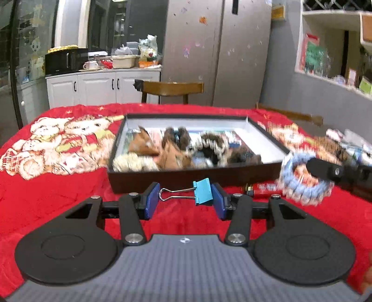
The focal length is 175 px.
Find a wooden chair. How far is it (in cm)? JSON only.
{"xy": [173, 89], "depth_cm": 107.3}
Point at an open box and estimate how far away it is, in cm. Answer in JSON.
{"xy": [186, 179], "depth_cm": 22.9}
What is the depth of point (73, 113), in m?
0.465
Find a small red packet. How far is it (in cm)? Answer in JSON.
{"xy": [263, 188], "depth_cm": 24.5}
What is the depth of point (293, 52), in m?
1.045
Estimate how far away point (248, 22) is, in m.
1.128
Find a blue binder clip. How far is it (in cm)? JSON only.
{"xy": [203, 191], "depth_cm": 14.5}
